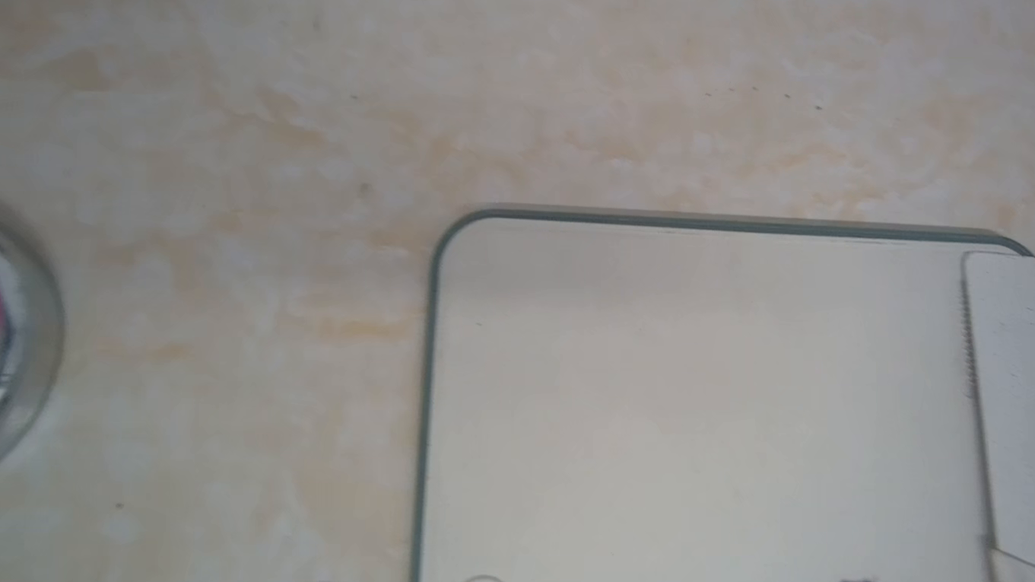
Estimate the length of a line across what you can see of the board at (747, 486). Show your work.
Physical span ≈ 33.2 cm
Endpoints: (422, 472), (989, 497)
Span in the image = √((989 - 422)² + (497 - 472)²) = 568 px
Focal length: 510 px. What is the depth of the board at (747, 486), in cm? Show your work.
Distance from the camera = focal length · physical span / span in the image = 510 · 33.2 / 568 = 29.8 cm
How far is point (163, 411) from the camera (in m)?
0.26
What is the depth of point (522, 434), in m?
0.28
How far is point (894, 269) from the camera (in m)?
0.33
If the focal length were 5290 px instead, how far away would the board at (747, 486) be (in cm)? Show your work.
Distance from the camera = focal length · physical span / span in the image = 5290 · 33.2 / 568 = 309.2 cm
